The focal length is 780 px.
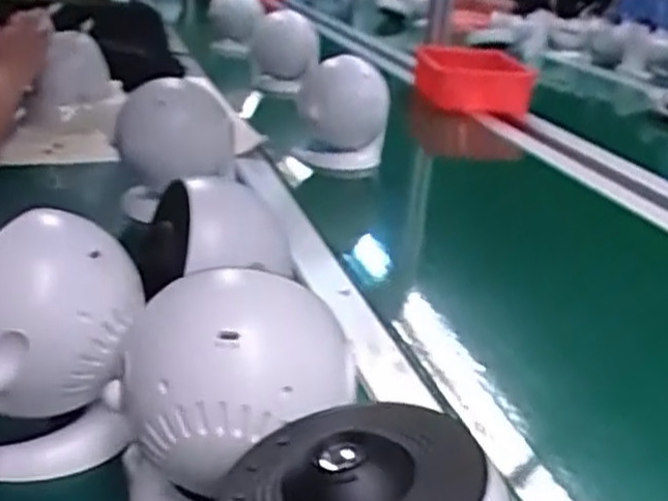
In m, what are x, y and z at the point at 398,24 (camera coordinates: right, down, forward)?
(0.230, -0.812, 2.800)

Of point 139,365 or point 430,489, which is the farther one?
point 139,365

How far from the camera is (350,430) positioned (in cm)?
31.0

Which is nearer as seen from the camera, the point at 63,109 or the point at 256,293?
the point at 256,293

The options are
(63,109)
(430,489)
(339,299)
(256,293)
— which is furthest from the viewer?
(63,109)

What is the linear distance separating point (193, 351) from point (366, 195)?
2.398ft

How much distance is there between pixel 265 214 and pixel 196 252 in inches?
2.09

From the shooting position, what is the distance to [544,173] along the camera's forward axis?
4.032 feet

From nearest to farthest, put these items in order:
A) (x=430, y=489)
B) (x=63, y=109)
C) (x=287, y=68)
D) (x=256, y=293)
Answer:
(x=430, y=489) < (x=256, y=293) < (x=63, y=109) < (x=287, y=68)

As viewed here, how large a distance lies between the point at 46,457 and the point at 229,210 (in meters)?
0.184

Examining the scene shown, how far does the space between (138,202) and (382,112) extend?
1.170ft

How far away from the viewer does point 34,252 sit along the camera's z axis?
0.418 meters

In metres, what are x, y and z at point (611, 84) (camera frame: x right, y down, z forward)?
(0.740, -0.443, 2.079)

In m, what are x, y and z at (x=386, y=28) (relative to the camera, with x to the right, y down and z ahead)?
(0.190, -0.799, 2.804)

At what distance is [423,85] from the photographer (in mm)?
1426

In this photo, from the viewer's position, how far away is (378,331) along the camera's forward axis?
0.599 m

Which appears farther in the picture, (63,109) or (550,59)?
(550,59)

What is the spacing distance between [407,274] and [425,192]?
6.88 inches

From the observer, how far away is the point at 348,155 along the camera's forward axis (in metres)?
1.025

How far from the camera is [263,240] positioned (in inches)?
21.30

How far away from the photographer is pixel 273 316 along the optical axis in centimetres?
40.7

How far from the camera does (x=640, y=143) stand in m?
1.487

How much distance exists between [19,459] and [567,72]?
1958 millimetres
